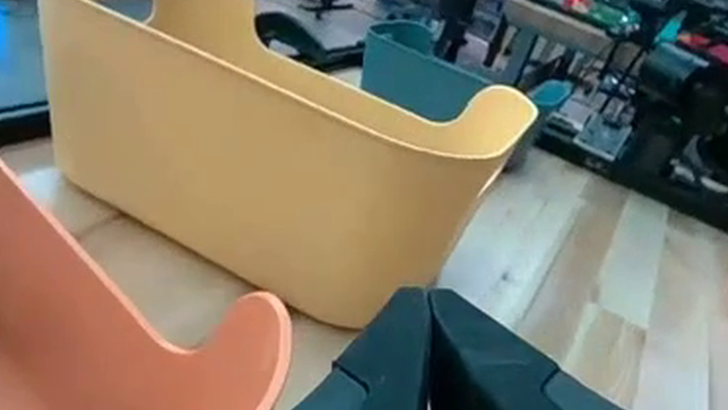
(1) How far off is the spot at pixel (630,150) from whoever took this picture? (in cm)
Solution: roughly 69.8 cm
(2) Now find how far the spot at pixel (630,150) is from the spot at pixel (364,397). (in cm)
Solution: roughly 70.0 cm
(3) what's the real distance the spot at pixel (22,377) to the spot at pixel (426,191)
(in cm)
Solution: roughly 19.7 cm
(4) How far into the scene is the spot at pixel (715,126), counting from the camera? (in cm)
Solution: roughly 66.3 cm
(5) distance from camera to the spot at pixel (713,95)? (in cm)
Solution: roughly 64.5 cm
